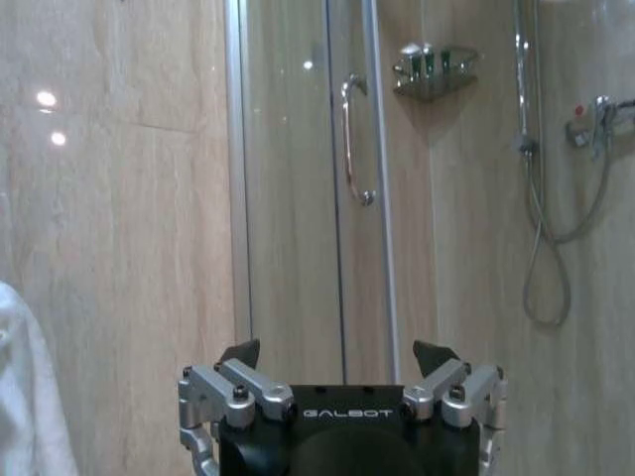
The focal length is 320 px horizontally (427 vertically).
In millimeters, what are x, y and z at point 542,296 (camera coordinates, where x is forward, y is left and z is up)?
(1002, -673, -128)

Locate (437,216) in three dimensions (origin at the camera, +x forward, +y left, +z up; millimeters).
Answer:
(1300, -452, 74)

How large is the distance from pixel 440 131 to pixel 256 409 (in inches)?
52.07

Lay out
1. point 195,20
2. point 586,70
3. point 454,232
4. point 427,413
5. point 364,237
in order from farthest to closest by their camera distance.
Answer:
point 454,232 → point 586,70 → point 195,20 → point 364,237 → point 427,413

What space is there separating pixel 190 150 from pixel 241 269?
0.808 feet

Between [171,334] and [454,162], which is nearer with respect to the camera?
[171,334]

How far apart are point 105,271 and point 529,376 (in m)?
1.185

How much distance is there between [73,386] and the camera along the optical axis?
2.032 feet

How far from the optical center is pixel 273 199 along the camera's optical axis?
0.735 meters

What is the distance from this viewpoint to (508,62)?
1.091m

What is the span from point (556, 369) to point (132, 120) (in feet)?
4.073

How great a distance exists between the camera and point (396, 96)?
123.6 cm

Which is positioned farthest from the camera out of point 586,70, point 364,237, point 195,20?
point 586,70

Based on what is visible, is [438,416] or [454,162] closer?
[438,416]

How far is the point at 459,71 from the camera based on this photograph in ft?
3.901

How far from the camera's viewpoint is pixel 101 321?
65.0 cm

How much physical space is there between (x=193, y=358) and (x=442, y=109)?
1119 millimetres

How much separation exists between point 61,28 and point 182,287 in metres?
0.454

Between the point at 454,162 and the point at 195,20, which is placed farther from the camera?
the point at 454,162

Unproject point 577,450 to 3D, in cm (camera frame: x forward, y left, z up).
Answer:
(91.8, -71.6, -44.6)

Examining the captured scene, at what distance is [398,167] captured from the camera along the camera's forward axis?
3.986 ft

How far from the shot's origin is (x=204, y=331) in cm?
76.4

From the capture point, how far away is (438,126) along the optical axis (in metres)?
1.305
